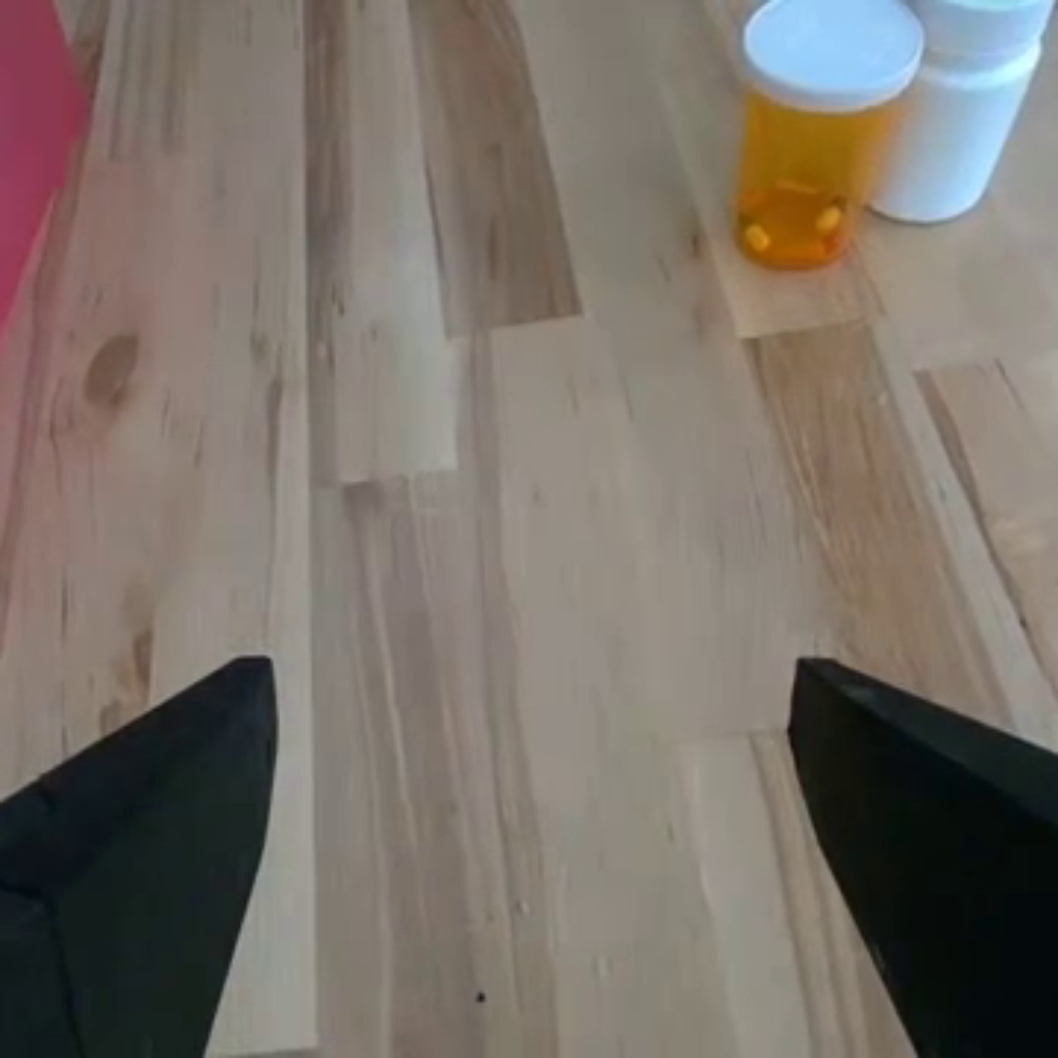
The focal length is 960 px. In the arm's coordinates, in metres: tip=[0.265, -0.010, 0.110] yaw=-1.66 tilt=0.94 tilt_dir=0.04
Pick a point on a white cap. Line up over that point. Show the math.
White cap: pixel (833, 45)
Going straight down, the gripper lands at: (591, 911)
Offset right in the picture ≈ 0.081 m
Offset up in the picture ≈ 0.199 m
Picture right, in the arm's axes = (cos(yaw), sin(yaw)) = (cos(-1.66), sin(-1.66)) = (-0.089, -0.996)
Picture up, in the arm's axes = (-sin(yaw), cos(yaw)) = (0.996, -0.089)
Move = offset right * picture right + offset up * picture up = 0.081 * (-0.089, -0.996) + 0.199 * (0.996, -0.089) = (0.191, -0.098) m
Goal = tip + move = (0.265, -0.010) + (0.191, -0.098) = (0.456, -0.108) m
Distance to move = sqrt(0.191^2 + (-0.098)^2) = 0.215 m
Lined up before moving (within 0.02 m)? 0.215 >= 0.02, so no
